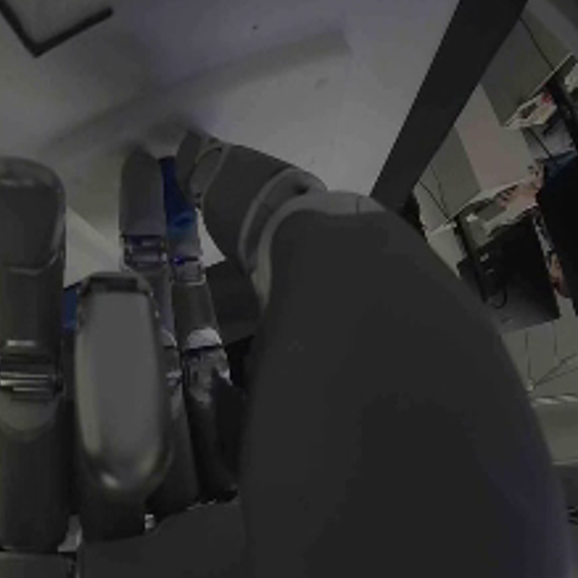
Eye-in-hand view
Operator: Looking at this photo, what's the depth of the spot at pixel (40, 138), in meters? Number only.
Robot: 0.092
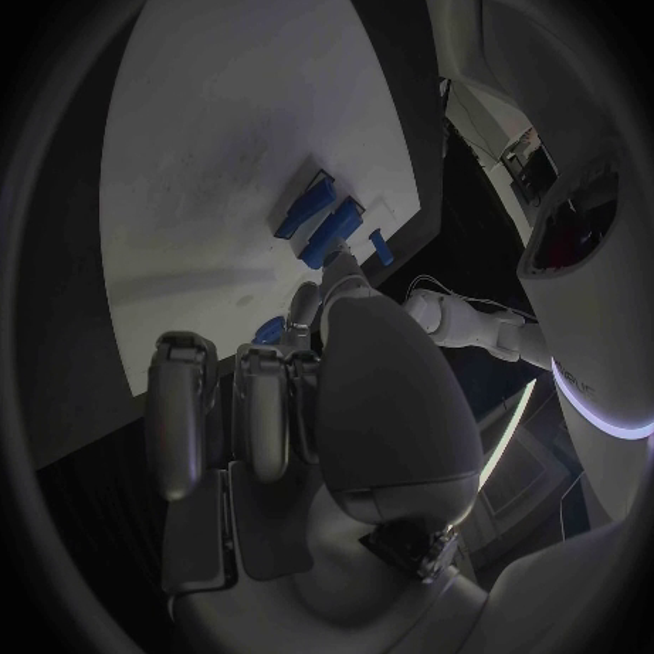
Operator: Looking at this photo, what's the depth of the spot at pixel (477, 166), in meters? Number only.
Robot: 0.878
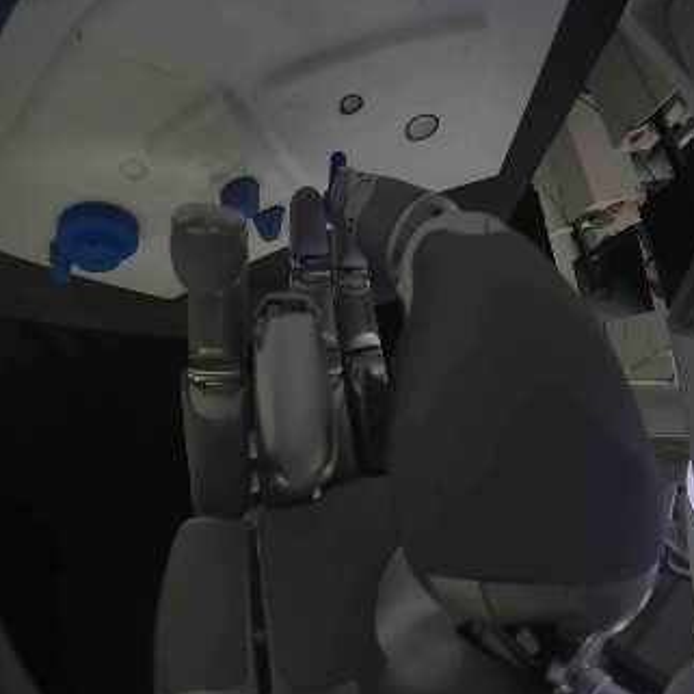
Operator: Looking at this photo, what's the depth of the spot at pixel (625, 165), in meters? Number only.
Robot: 0.939
